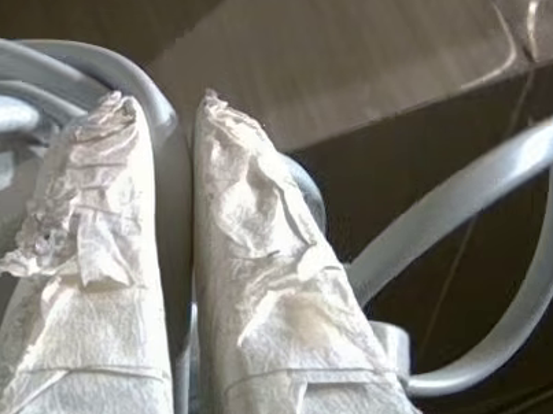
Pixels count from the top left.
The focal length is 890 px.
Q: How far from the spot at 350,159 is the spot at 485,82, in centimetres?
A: 6.4 cm
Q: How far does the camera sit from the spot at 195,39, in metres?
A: 0.408 m
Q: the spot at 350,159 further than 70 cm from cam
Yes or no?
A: No
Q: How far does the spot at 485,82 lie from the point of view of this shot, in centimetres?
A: 40.2 cm
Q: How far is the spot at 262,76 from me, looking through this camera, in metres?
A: 0.401 m
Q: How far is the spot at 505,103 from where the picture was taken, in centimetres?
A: 42.1 cm
